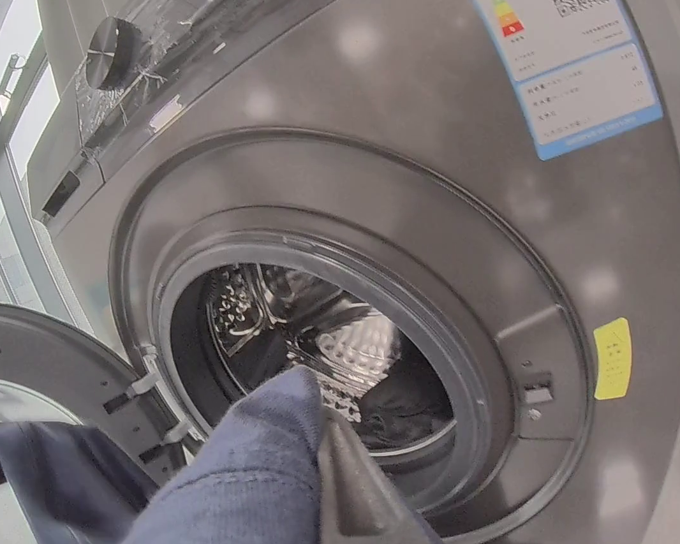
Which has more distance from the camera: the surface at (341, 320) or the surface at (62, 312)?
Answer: The more distant is the surface at (62, 312).
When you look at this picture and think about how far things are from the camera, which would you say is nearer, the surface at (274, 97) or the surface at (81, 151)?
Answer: the surface at (274, 97)
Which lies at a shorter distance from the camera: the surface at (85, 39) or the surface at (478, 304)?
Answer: The surface at (478, 304).
